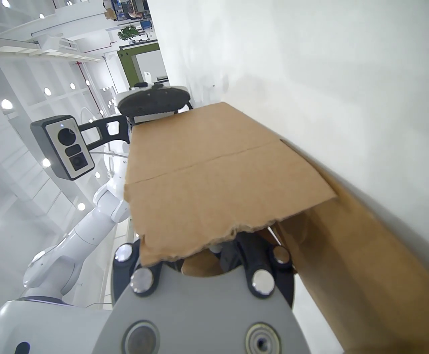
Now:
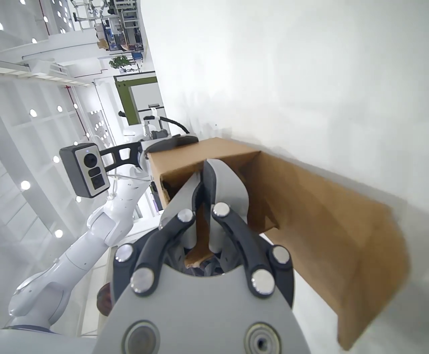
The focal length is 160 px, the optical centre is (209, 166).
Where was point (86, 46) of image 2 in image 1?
[93, 18]
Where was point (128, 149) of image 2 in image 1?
[116, 123]
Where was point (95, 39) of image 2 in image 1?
[102, 9]
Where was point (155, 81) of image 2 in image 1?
[157, 48]
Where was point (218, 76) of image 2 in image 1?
[212, 7]
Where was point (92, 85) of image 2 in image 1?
[102, 60]
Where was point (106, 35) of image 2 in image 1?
[113, 4]
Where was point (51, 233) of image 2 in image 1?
[75, 206]
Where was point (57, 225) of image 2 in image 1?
[79, 199]
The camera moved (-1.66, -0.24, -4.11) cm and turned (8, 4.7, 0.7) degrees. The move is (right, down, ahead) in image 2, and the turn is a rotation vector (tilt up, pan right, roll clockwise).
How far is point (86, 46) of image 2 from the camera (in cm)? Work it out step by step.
Match in image 1: (93, 18)
Lens distortion: too large to triangulate
Depth by eye: about 427.0 cm
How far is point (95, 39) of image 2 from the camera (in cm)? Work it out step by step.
Match in image 1: (102, 9)
Lens distortion: too large to triangulate
Depth by eye: about 421.9 cm
